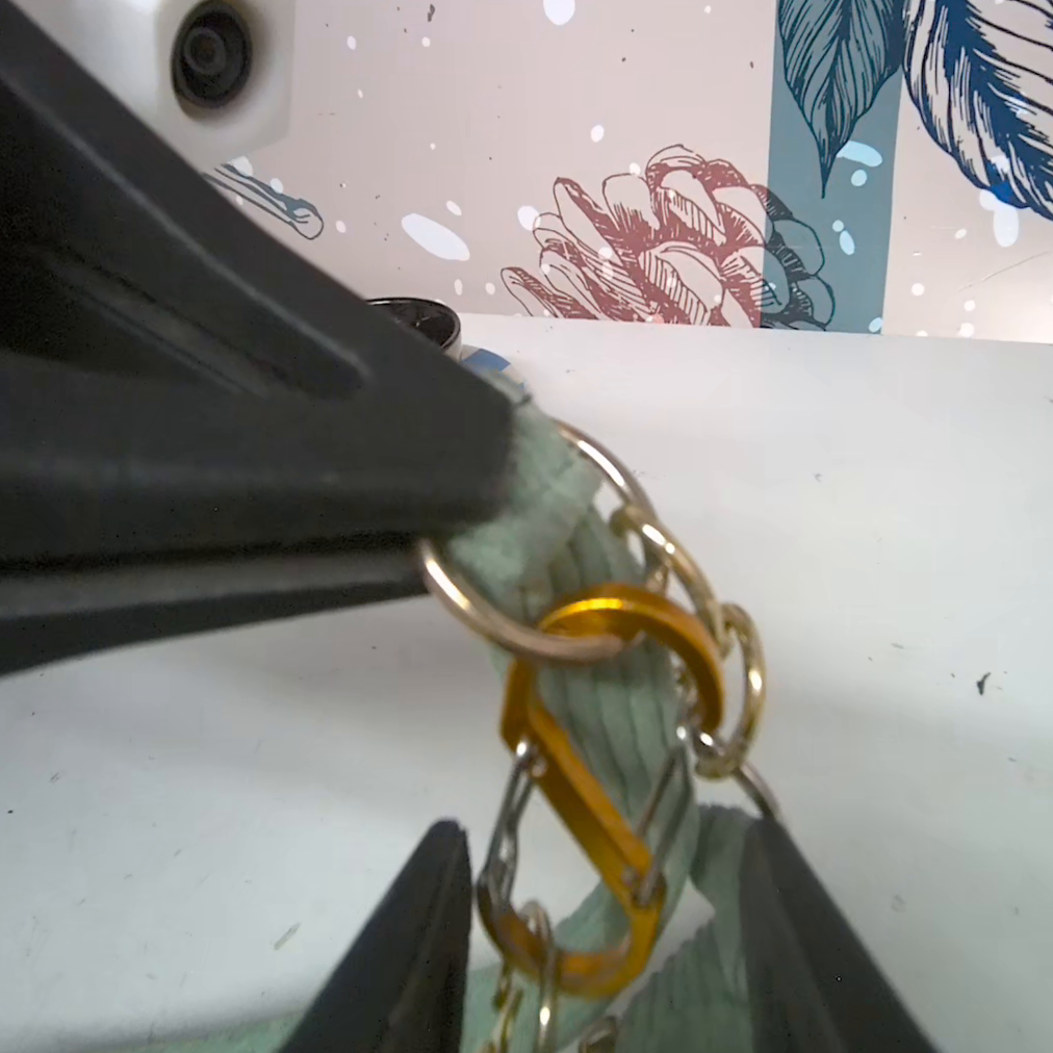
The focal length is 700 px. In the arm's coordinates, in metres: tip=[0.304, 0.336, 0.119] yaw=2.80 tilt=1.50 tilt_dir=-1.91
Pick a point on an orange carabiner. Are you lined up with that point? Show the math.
Orange carabiner: pixel (664, 616)
Spot straight below the gripper: (605, 855)
Error right in the picture ≈ 0.008 m
Error up in the picture ≈ 0.003 m
Picture right, in the arm's axes = (cos(yaw), sin(yaw)) = (cos(2.80), sin(2.80)) = (-0.942, 0.335)
Picture up, in the arm's axes = (-sin(yaw), cos(yaw)) = (-0.335, -0.942)
Move = error right × picture right + error up × picture up = 0.008 × (-0.942, 0.335) + 0.003 × (-0.335, -0.942) = (-0.009, 0.000) m
Goal = tip + move = (0.304, 0.336) + (-0.009, 0.000) = (0.295, 0.336) m
Length of the move = √((-0.009)² + 0.000²) = 0.009 m
Lined up (within 0.02 m)? 0.009 < 0.02, so yes
